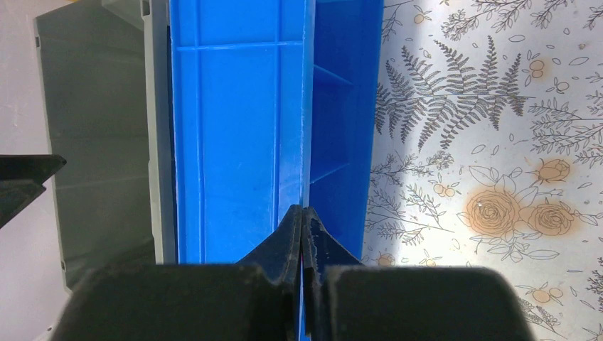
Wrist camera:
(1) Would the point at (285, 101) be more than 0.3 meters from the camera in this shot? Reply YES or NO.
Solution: NO
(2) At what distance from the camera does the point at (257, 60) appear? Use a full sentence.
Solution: The camera's distance to the point at (257, 60) comes out to 0.142 meters.
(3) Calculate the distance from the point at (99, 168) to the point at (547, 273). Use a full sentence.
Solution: Measured in 3D, the distance from the point at (99, 168) to the point at (547, 273) is 0.578 meters.
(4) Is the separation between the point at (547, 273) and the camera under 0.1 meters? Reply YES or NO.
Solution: NO
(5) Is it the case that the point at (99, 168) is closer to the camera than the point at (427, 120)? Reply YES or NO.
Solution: NO
